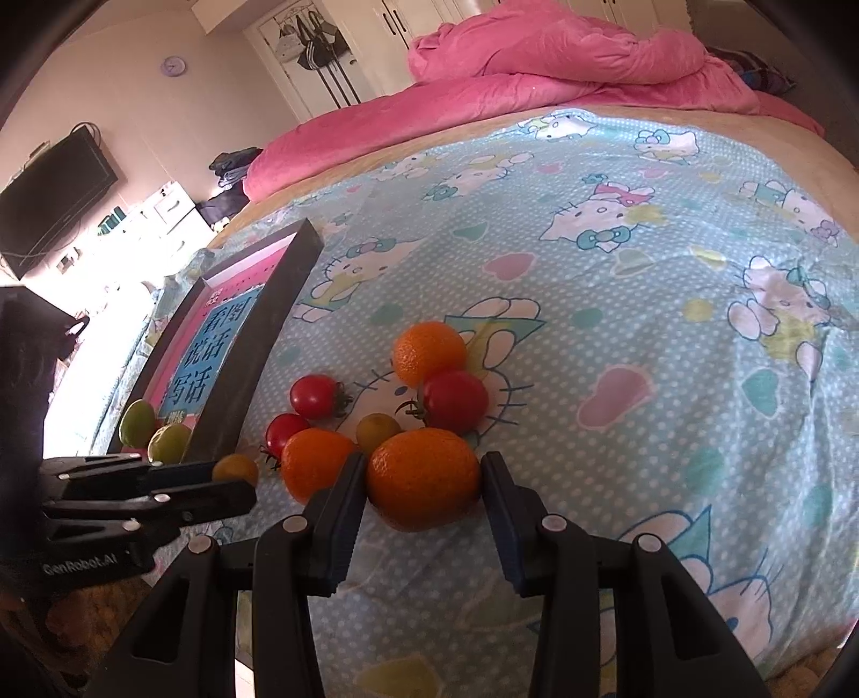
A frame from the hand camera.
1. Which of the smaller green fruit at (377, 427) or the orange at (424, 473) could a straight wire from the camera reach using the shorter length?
the orange
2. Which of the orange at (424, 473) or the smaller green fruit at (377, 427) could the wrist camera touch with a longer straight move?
the smaller green fruit
